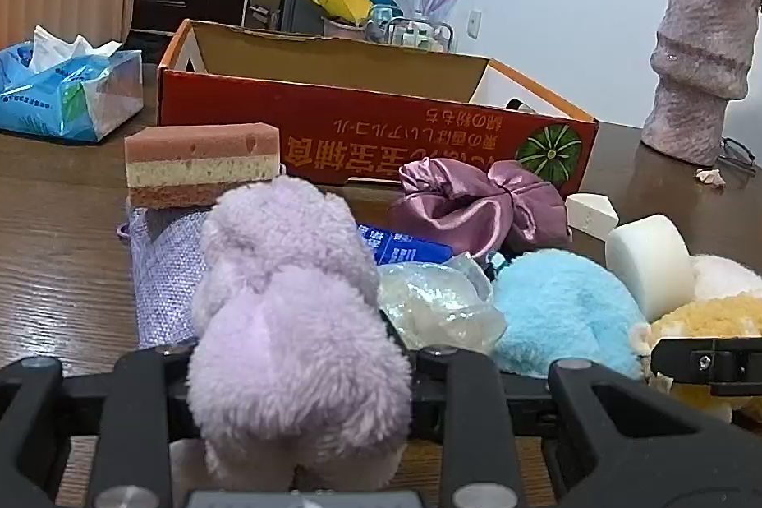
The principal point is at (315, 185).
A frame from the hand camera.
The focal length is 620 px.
Operator: If the camera's axes are x right, y up, z backward, what are the coordinates of the blue tissue pack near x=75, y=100 relative to the camera, in inches?
Robot: (-6.7, 2.1, -16.8)
Operator: What would the coordinates of the lilac plush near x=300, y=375 be in the camera's reference frame (x right, y up, z backward), in inches?
Robot: (0.0, -1.1, -3.3)
